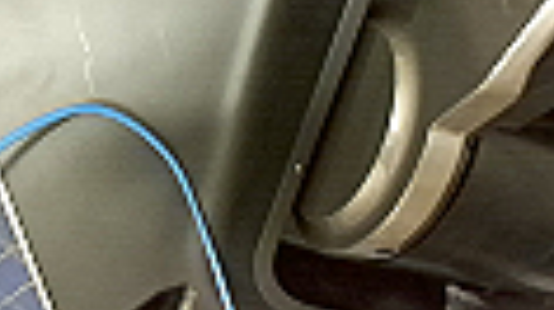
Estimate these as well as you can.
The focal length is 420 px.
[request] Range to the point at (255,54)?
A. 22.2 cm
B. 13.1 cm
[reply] A. 22.2 cm
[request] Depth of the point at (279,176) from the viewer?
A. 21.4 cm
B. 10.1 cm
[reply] A. 21.4 cm
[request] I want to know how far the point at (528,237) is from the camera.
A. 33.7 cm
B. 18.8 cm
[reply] B. 18.8 cm
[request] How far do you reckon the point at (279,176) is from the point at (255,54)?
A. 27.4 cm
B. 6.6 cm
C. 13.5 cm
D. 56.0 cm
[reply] B. 6.6 cm
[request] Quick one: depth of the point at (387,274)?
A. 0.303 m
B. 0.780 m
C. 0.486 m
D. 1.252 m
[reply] A. 0.303 m
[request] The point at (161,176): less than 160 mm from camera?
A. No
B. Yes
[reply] A. No
